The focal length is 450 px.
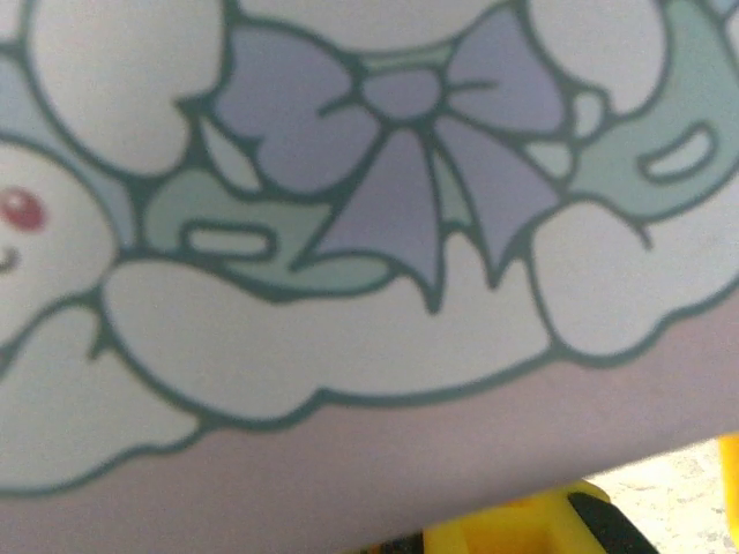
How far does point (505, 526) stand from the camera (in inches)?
2.27

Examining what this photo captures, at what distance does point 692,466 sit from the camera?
0.419ft

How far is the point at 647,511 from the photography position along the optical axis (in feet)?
0.418

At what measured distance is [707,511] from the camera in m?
0.131

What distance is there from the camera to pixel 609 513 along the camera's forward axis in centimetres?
5.8

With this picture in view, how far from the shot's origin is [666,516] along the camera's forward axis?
12.9 cm
